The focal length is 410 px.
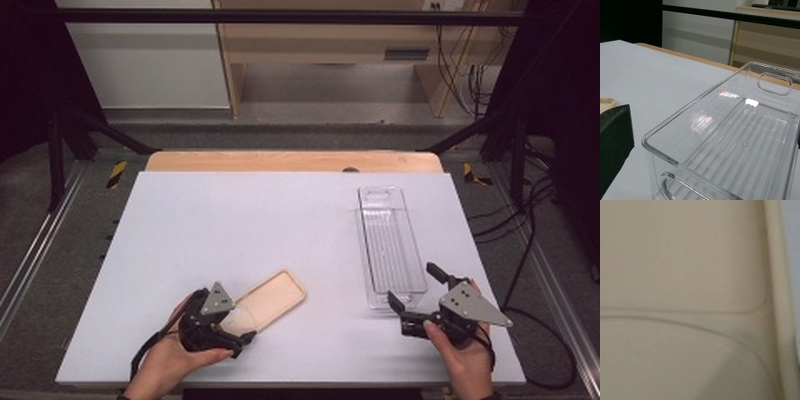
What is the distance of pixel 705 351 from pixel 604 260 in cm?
3.5

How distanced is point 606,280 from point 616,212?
0.024m

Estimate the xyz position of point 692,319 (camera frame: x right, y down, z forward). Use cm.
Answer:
(-0.2, 0.5, 10.5)

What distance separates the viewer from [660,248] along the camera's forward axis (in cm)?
11.5

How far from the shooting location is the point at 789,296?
11.3cm

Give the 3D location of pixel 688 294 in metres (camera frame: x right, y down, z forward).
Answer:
(-0.003, -0.001, 0.108)

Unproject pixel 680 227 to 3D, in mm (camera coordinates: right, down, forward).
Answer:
(-6, -20, 121)

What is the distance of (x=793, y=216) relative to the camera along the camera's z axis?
141 mm

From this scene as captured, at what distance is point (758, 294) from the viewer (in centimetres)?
11.2

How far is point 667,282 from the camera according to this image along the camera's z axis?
0.356ft

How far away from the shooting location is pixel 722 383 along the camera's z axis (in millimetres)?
100

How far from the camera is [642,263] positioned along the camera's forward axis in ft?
0.364

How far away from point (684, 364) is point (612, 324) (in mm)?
20

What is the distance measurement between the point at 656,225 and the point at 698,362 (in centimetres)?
4.2

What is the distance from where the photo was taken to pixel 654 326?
0.102 metres

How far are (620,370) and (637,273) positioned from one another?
0.027 meters

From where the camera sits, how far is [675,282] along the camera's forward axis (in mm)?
109
